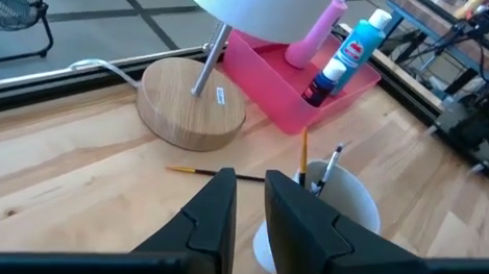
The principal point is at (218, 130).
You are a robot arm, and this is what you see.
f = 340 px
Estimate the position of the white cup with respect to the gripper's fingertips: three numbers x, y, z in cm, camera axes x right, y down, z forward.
11.2, 4.3, 21.1
